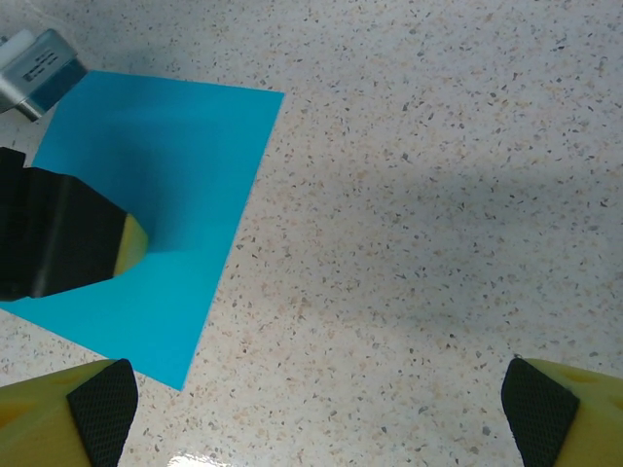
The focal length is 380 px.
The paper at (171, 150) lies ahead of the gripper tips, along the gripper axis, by 19.6 cm.
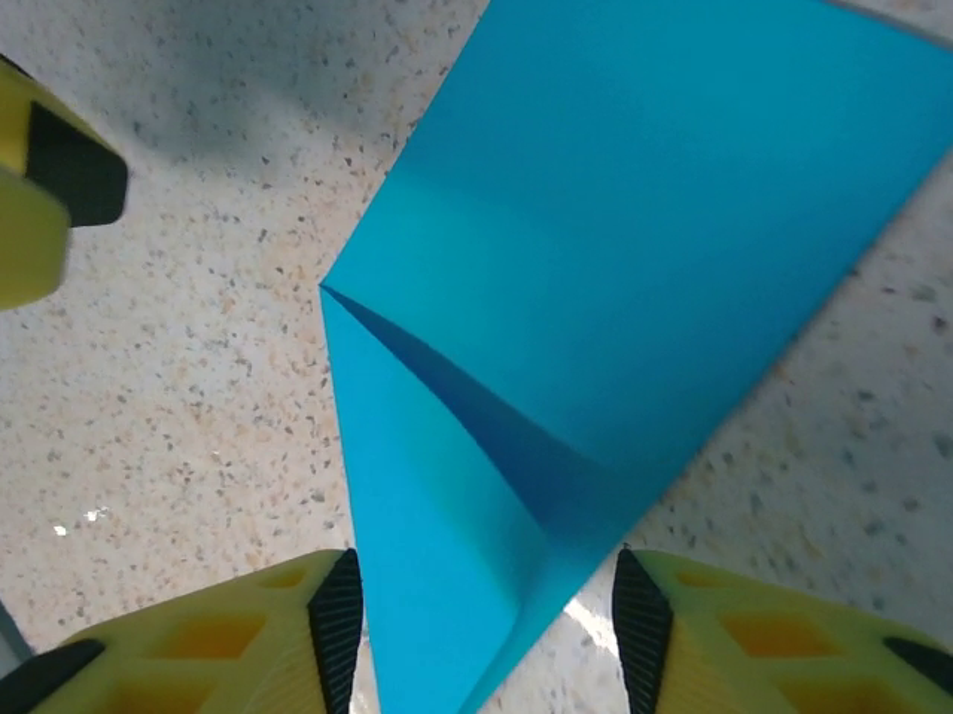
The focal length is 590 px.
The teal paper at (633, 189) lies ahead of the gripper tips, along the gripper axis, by 5.8 cm.
